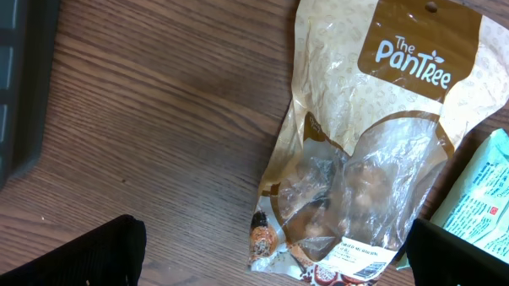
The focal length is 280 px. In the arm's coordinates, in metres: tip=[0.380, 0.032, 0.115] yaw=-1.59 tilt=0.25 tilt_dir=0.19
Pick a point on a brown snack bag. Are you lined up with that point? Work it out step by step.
Brown snack bag: at (408, 62)
Spot straight below the gripper: (277, 148)
Gap right in the picture ≈ 0.076 m
Gap up in the picture ≈ 0.062 m
Picture right, in the arm's axes = (cos(yaw), sin(yaw)) = (cos(-1.59), sin(-1.59)) = (-0.019, -1.000)
Picture up, in the arm's axes = (-sin(yaw), cos(yaw)) = (1.000, -0.019)
Move = gap right · picture right + gap up · picture up = 0.076 · (-0.019, -1.000) + 0.062 · (1.000, -0.019) = (0.061, -0.077) m
Goal = tip + move = (0.380, 0.032) + (0.061, -0.077) = (0.441, -0.045) m
Distance to move = √(0.061² + (-0.077)²) = 0.098 m
Lined up (within 0.02 m)? 0.098 ≥ 0.02, so no
